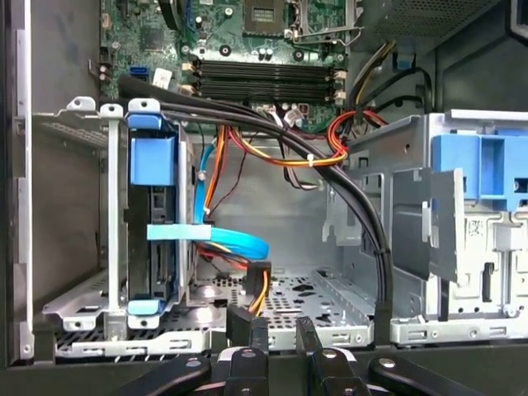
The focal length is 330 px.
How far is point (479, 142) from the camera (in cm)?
19.1
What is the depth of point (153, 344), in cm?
17.6
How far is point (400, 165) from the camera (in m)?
0.23
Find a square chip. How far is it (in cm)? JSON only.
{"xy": [262, 14], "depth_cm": 32.9}
